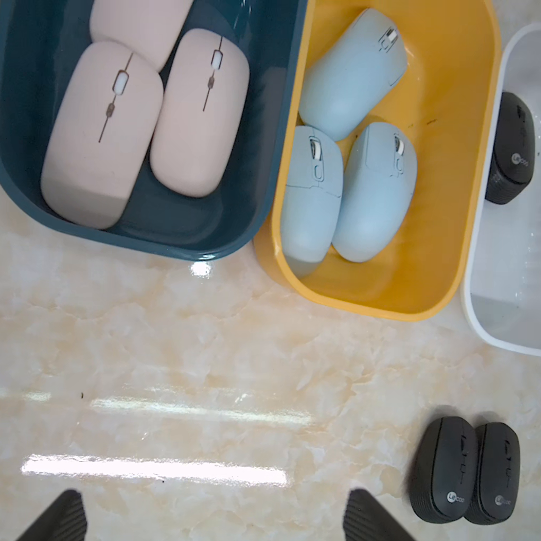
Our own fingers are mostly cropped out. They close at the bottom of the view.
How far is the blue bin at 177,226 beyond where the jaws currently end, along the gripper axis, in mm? 209 mm
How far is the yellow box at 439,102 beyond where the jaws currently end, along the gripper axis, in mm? 290 mm
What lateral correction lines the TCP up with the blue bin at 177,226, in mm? left by 31 mm
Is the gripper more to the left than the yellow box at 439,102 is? yes
